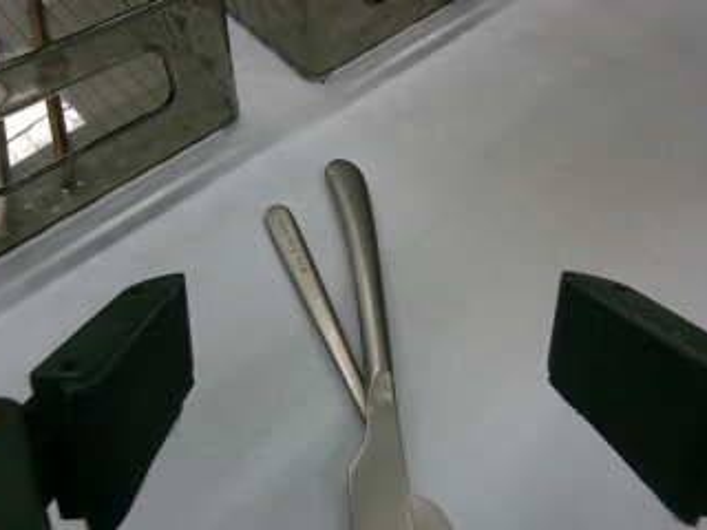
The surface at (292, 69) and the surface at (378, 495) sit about 21.7 cm from each other.
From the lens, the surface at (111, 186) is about 21.2 cm away.
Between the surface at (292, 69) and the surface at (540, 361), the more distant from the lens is the surface at (292, 69).
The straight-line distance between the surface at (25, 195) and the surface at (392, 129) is 17.0 cm.
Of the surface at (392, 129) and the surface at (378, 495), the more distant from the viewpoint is the surface at (392, 129).
